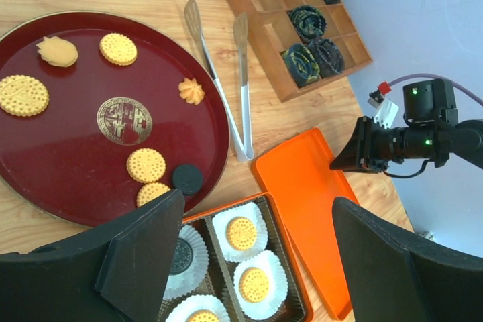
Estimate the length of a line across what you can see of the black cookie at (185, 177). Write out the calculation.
True size ≈ 4.3 cm
Edges: (175, 170), (200, 188)
Size in pixels = sqrt((200 - 175)^2 + (188 - 170)^2) = 31 px
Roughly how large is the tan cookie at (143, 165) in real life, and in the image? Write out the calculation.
True size ≈ 4.9 cm
Edges: (127, 165), (166, 165)
Size in pixels = 166 - 127 = 39 px
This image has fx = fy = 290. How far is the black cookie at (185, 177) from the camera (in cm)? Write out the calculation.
Depth = focal length * true size / size in pixels = 290 * 4.3 / 31 = 40.2 cm
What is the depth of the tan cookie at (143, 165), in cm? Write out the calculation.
Depth = focal length * true size / size in pixels = 290 * 4.9 / 39 = 36.4 cm
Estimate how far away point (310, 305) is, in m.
0.422
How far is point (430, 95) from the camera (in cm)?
43.7
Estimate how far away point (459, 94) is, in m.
0.653
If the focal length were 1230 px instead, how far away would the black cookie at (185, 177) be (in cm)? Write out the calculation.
Depth = focal length * true size / size in pixels = 1230 * 4.3 / 31 = 170.6 cm
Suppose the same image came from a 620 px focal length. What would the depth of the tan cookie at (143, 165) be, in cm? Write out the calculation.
Depth = focal length * true size / size in pixels = 620 * 4.9 / 39 = 77.9 cm
